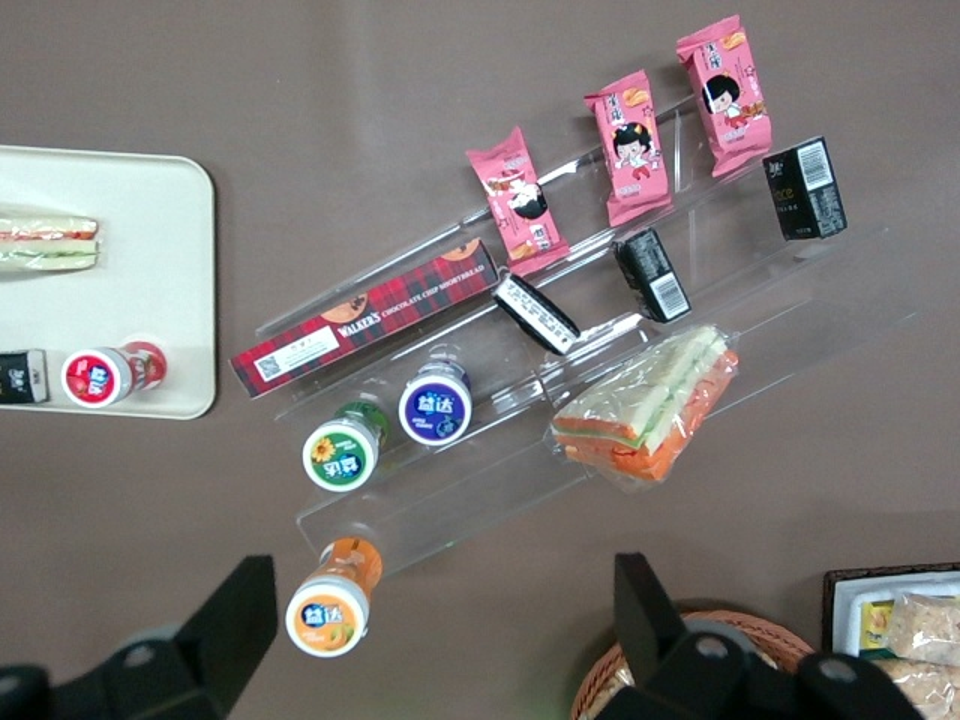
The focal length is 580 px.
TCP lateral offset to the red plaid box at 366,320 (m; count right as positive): -0.093
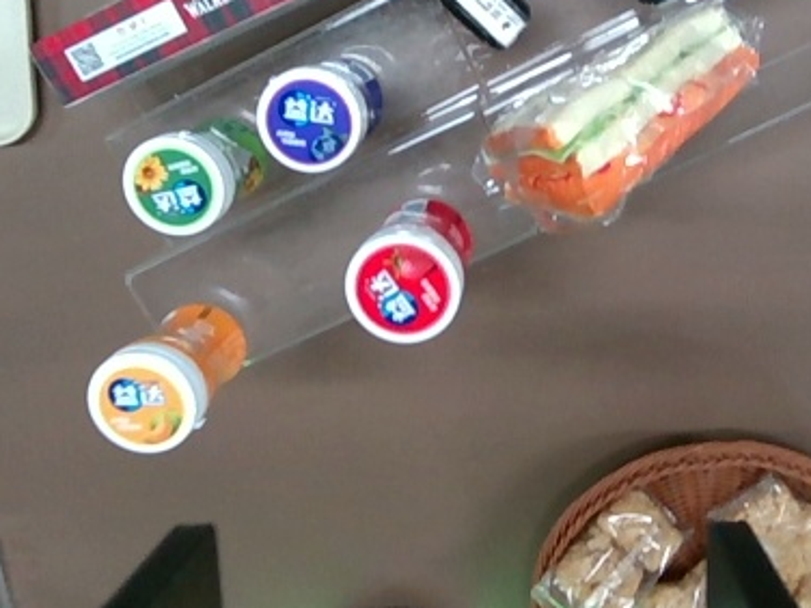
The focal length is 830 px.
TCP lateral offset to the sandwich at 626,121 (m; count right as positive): 0.054
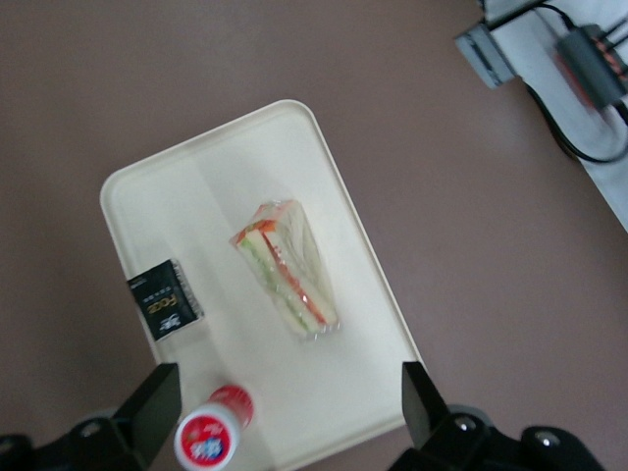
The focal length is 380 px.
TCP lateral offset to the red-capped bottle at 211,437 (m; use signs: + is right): -0.085
